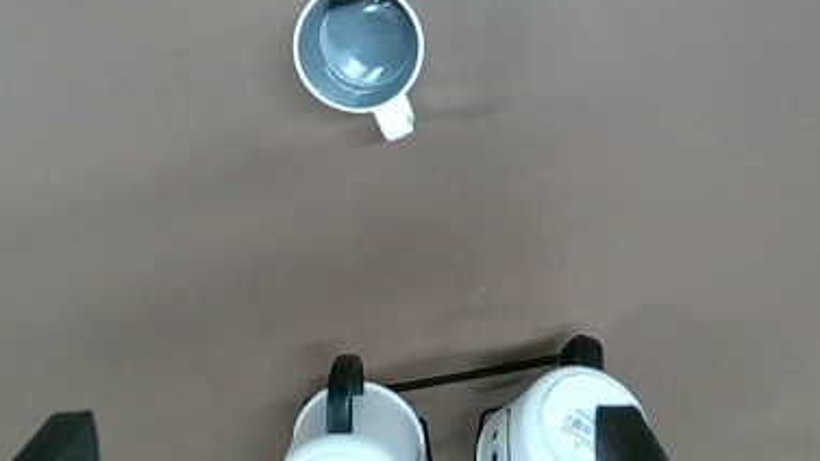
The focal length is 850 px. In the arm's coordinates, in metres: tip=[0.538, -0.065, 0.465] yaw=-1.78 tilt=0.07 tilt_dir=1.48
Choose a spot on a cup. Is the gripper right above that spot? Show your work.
Cup: at (536, 451)
Where the gripper would land: (424, 119)
Offset right in the image ≈ 0.069 m
Offset up in the image ≈ -0.185 m
Image right, in the arm's axes = (cos(yaw), sin(yaw)) = (cos(-1.78), sin(-1.78)) = (-0.208, -0.978)
Image up, in the arm's axes = (-sin(yaw), cos(yaw)) = (0.978, -0.208)
Move = offset right × image right + offset up × image up = 0.069 × (-0.208, -0.978) + (-0.185) × (0.978, -0.208) = (-0.195, -0.029) m
Goal = tip + move = (0.538, -0.065) + (-0.195, -0.029) = (0.343, -0.094) m
Distance to move = √((-0.195)² + (-0.029)²) = 0.197 m
Lined up (within 0.02 m)? 0.197 ≥ 0.02, so no
